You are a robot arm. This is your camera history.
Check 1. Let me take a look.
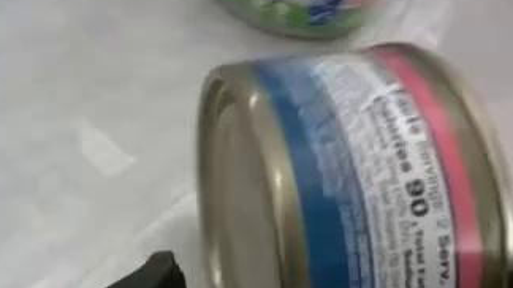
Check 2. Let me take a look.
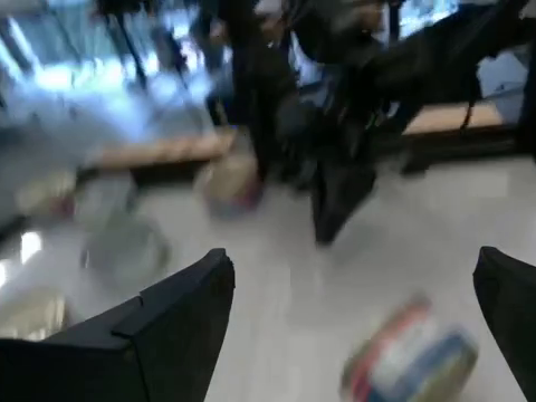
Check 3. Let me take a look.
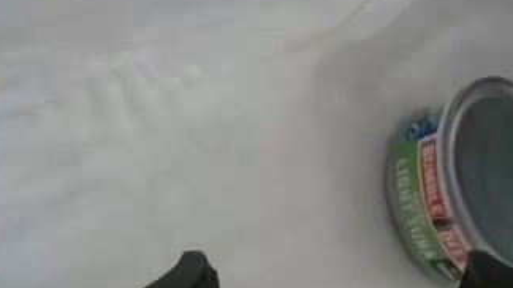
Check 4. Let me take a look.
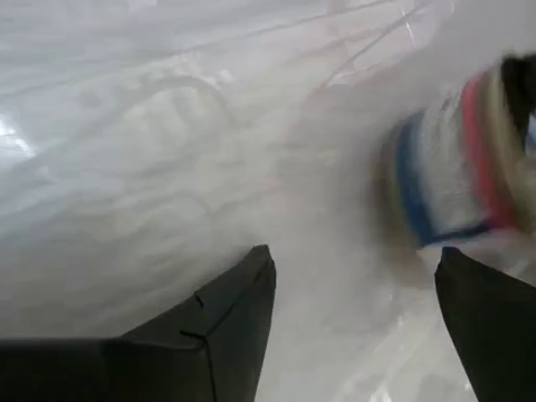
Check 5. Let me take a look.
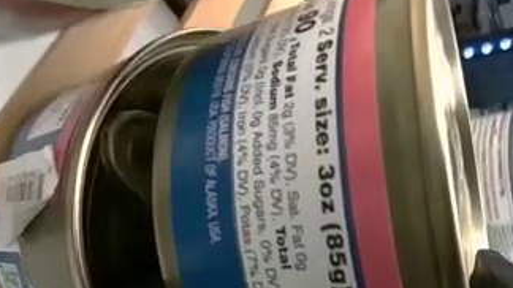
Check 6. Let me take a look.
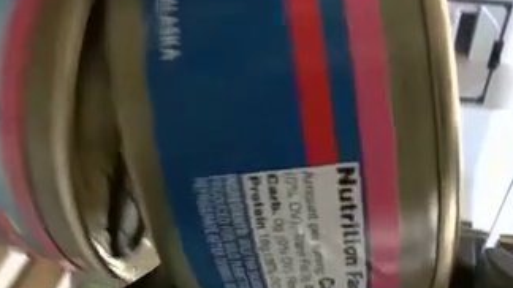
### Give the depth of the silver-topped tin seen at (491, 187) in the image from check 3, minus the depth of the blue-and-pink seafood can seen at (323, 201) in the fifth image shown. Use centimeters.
12.2cm

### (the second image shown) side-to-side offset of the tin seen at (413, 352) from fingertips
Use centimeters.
right 4.2cm

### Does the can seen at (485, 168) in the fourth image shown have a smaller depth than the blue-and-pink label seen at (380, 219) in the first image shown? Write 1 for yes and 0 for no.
0

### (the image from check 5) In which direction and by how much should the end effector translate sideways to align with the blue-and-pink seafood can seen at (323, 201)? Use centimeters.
left 0.5cm

